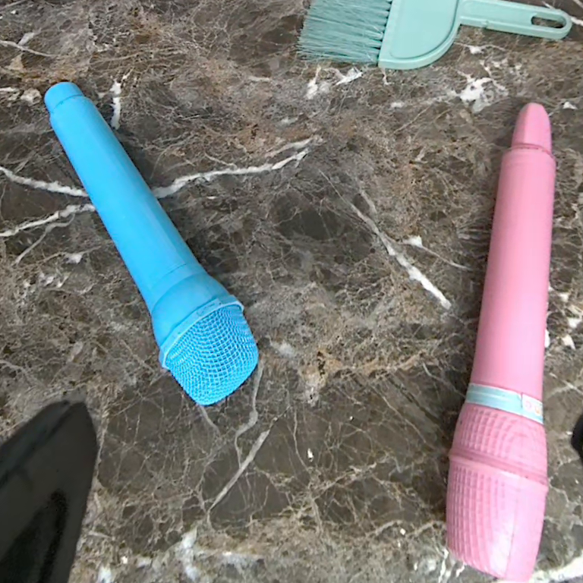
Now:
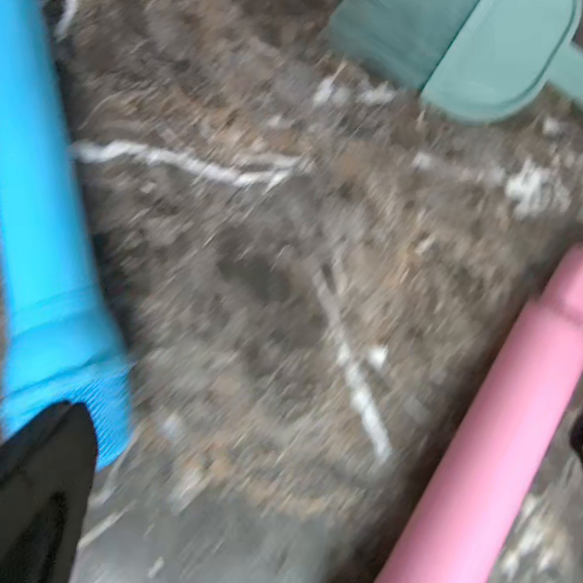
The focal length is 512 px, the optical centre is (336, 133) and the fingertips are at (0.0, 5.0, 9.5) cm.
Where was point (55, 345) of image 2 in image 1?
[183, 296]
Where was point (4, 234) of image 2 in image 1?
[124, 248]
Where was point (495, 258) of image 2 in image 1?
[472, 145]
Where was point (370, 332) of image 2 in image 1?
[404, 228]
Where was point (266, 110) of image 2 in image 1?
[276, 117]
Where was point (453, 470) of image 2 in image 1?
[491, 287]
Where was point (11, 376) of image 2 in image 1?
[162, 328]
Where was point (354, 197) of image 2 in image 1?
[358, 147]
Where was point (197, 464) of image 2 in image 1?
[314, 369]
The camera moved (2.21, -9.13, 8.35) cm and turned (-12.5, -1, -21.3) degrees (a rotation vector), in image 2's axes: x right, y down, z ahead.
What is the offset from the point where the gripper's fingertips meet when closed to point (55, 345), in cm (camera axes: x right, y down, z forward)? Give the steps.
Match in image 1: (183, 296)
Lens distortion: small
With the camera's turn undone = (183, 296) rotated by (12.5, 1, 21.3) degrees = (170, 120)
Shift in y = 120 - 345 = -225 px
Pixels from centre = 120 - 133 = -13 px
Depth = (focal length · move down - pixels from centre · move ahead) / shift = (512 · (-9.13) - (-13) · 8.35) / (-225) = (-4674.56 - (-108.55)) / (-225) = -4566.01 / (-225) = 20.3 cm
Right of the camera ≈ -11.1 cm
Down from the camera ≈ 7.9 cm
From the fingertips = (right, down, depth) - fingertips = (-11.1, 7.9, 20.3) - (0.0, 5.0, 9.5) = (-11.1, 2.9, 10.8) cm
Between the fingers? no
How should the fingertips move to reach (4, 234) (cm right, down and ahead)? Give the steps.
Match in image 1: (124, 248)
Lens distortion: small
With the camera's turn undone = (124, 248) rotated by (12.5, 1, 21.3) degrees = (129, 55)
Shift in y = 55 - 234 = -179 px
Pixels from centre = 55 - 133 = -78 px
Depth = (focal length · move down - pixels from centre · move ahead) / shift = (512 · (-9.13) - (-78) · 8.35) / (-179) = (-4674.56 - (-651.3)) / (-179) = -4023.26 / (-179) = 22.5 cm
Right of the camera ≈ -14.6 cm
Down from the camera ≈ 4.2 cm
From the fingertips = (right, down, depth) - fingertips = (-14.6, 4.2, 22.5) - (0.0, 5.0, 9.5) = (-14.6, -0.8, 13.0) cm
Between the fingers? no
